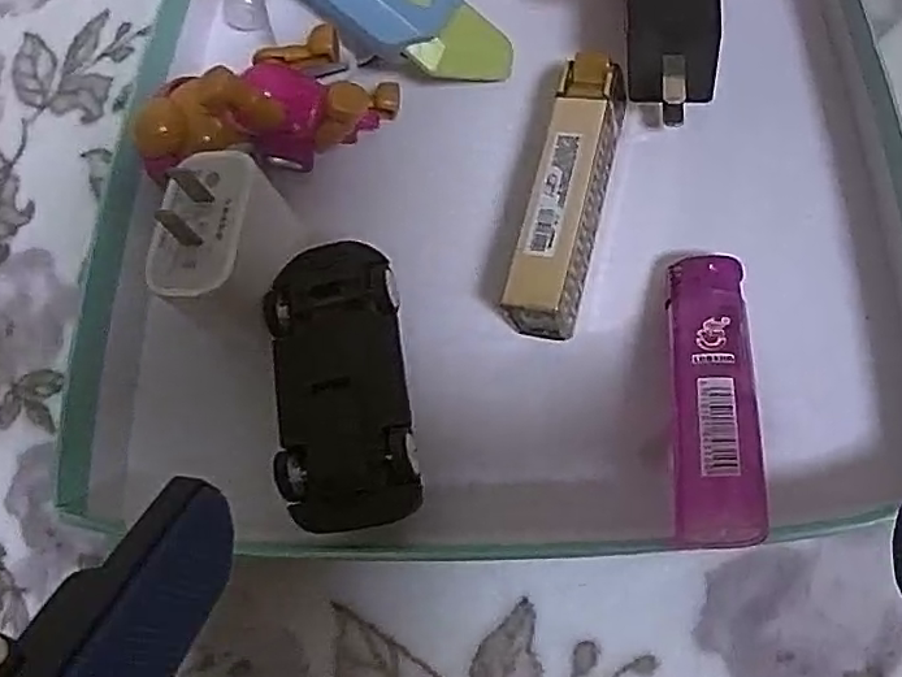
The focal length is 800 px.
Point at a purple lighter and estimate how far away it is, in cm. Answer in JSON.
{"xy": [719, 463], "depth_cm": 16.3}
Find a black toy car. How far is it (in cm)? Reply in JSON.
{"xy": [343, 411], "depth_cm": 18.4}
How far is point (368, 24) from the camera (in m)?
0.221
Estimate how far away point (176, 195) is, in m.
0.199
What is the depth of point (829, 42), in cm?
25.2
